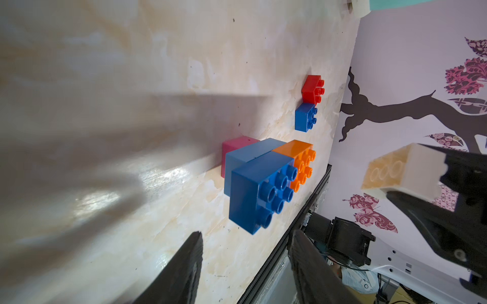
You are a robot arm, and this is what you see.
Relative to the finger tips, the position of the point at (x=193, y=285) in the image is lower.
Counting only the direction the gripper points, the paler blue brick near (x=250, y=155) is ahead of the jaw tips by 4 cm.
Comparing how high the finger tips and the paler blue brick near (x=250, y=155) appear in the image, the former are lower.
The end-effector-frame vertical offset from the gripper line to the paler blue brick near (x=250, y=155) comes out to 3 cm up.
